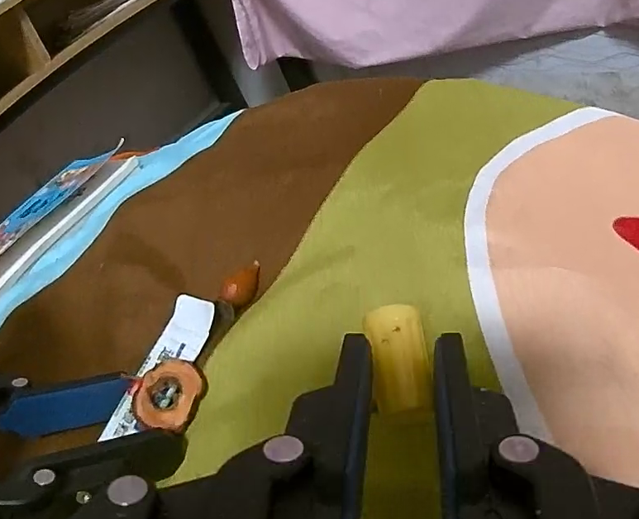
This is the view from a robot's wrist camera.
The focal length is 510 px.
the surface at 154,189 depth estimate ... 296 millimetres
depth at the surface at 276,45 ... 1067 millimetres
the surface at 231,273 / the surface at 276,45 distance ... 992 millimetres
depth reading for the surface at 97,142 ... 1201 millimetres
